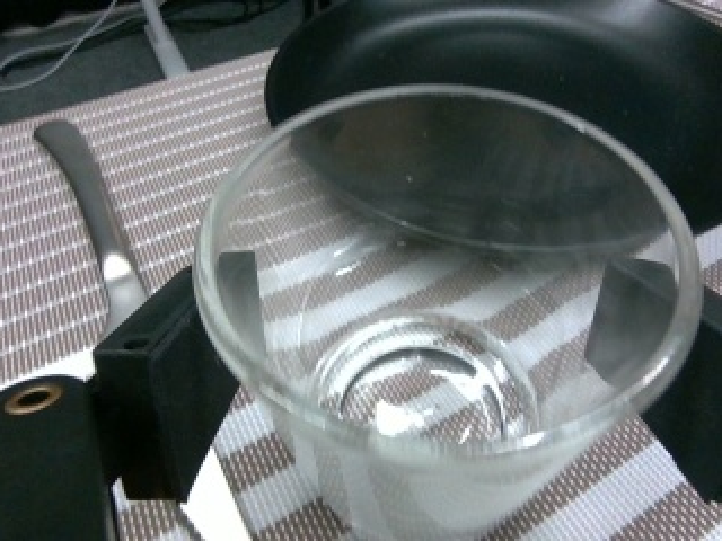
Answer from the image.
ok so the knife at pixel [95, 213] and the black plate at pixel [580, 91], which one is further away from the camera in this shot The farther one is the black plate.
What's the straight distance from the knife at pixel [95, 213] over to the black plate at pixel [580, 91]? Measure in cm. That's roughly 22.0 cm.
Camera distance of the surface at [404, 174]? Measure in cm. About 11.3 cm.
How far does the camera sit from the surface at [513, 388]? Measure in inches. 5.0 in.
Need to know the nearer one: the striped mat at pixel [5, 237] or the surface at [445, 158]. The surface at [445, 158] is the nearer one.
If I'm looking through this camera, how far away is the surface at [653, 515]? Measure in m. About 0.122 m.
